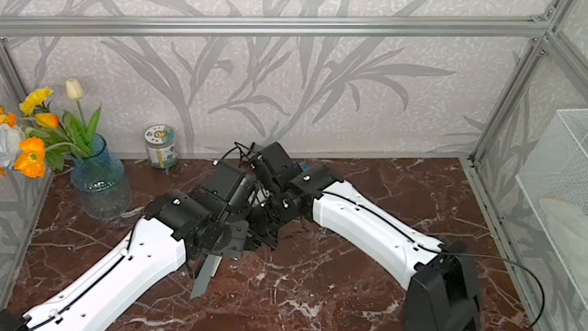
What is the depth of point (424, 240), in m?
0.574
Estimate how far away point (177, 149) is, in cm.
121.2
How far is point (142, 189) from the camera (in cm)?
116.8
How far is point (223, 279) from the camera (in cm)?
99.3
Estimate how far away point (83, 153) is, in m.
0.969
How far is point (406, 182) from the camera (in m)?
1.181
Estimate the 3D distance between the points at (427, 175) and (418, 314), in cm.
73.0
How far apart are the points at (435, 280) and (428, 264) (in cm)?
2.9
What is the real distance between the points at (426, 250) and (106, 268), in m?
0.381
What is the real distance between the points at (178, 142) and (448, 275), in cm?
81.0
